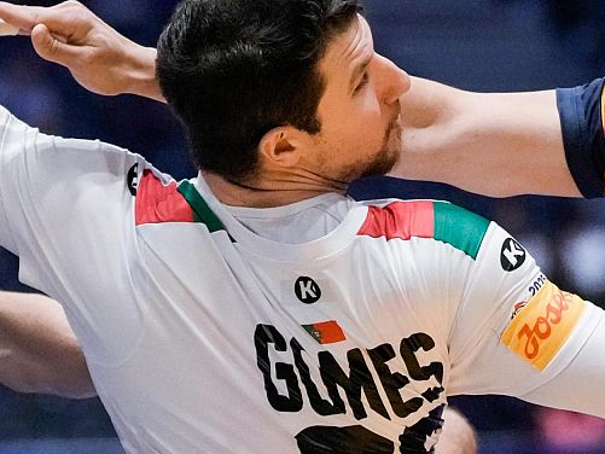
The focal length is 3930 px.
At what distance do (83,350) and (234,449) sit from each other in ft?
1.64

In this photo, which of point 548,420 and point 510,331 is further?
point 548,420

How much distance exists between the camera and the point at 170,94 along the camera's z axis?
6850 mm

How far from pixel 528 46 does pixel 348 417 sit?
2647 cm

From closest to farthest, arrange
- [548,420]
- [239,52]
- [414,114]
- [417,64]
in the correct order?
1. [239,52]
2. [414,114]
3. [548,420]
4. [417,64]

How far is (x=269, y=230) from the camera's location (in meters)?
6.83

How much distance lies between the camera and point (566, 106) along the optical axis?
8878mm

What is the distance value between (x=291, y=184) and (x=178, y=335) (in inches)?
13.7

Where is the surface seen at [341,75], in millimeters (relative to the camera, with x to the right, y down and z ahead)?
(66, -260, 6737)

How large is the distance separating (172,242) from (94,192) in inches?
9.4

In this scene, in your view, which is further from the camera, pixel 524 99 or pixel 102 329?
pixel 524 99

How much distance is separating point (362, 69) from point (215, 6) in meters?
0.31

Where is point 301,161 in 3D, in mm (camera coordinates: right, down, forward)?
(-2, -115, 6845)

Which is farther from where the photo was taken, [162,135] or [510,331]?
[162,135]

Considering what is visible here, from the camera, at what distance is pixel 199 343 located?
6.78 meters

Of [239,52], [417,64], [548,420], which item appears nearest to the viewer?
[239,52]

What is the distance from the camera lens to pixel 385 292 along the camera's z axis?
6.66m

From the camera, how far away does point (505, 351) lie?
6760 millimetres

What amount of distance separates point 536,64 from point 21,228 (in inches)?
1017

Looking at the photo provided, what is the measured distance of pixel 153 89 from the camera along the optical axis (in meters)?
8.17

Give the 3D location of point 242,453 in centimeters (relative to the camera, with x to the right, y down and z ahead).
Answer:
(-10, 39, 683)

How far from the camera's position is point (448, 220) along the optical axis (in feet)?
22.5

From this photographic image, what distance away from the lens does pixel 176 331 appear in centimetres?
680
